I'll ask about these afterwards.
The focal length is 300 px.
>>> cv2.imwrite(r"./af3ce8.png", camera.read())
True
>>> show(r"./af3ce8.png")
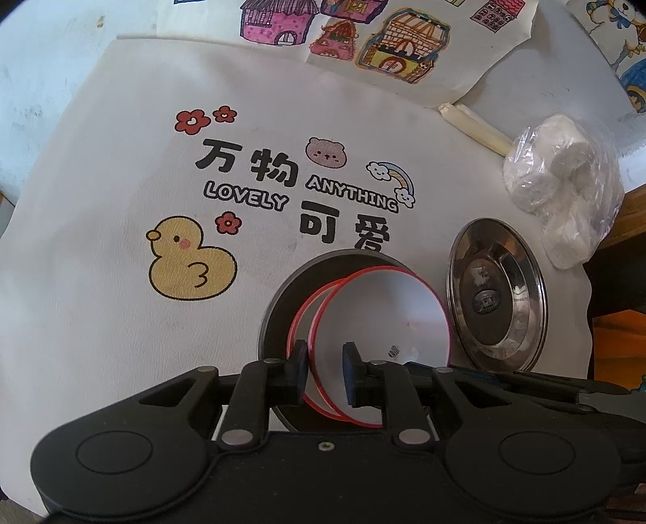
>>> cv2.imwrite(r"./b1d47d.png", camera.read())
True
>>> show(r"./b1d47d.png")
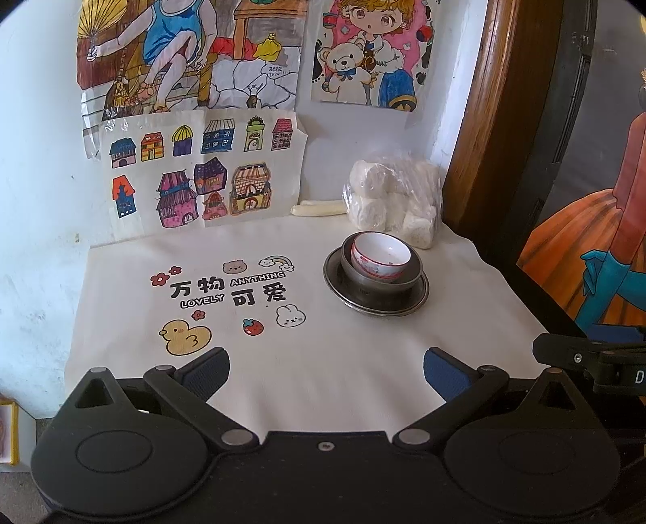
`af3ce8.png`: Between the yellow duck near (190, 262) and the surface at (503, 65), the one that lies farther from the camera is the surface at (503, 65).
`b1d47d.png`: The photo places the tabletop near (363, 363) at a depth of 37.4 cm.
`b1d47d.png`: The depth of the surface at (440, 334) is 42.6 cm.
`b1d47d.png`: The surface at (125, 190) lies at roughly 43.5 cm from the camera.
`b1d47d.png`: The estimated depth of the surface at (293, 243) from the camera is 55.4 cm.
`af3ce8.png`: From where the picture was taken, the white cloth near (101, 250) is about 17.7 cm away.
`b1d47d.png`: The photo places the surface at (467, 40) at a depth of 46.6 cm.
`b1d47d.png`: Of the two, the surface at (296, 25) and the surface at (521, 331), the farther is the surface at (521, 331).
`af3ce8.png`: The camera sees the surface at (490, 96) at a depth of 30.3 cm.
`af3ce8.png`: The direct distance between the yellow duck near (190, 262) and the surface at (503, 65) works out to 39.9 cm.
